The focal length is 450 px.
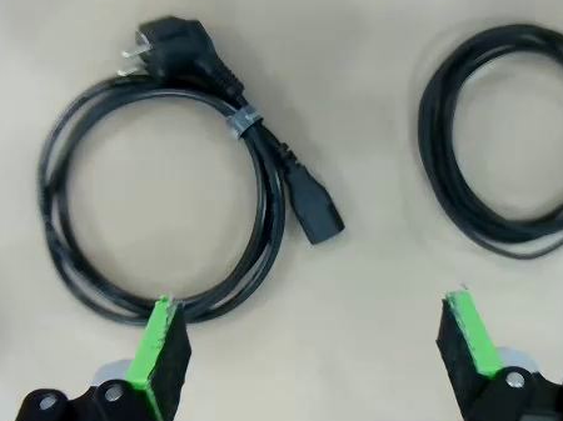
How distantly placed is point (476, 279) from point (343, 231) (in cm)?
9.5

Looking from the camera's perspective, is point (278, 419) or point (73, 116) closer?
point (73, 116)

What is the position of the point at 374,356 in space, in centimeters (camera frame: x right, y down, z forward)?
(6.0, 9.6, 28.2)

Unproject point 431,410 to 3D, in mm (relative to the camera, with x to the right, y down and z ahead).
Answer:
(103, 142, 287)

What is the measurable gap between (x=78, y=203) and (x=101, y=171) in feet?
0.087

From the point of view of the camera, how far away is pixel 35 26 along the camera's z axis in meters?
0.263

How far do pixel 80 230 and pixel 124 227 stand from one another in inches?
1.23

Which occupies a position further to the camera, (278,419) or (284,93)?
(278,419)

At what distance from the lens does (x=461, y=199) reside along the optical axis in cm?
26.2

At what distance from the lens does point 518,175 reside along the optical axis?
0.887 ft

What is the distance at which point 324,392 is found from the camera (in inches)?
11.20

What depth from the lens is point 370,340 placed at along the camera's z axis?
0.921ft

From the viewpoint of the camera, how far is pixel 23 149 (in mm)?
270

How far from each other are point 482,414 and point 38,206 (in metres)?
0.282

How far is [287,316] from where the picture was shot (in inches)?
10.99

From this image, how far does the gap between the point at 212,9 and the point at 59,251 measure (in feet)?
0.592

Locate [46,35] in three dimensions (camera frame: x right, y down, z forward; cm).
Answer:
(-16.1, -11.5, 26.3)

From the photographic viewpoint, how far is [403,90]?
266 millimetres

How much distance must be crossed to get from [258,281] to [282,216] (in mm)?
41

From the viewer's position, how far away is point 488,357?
0.341ft
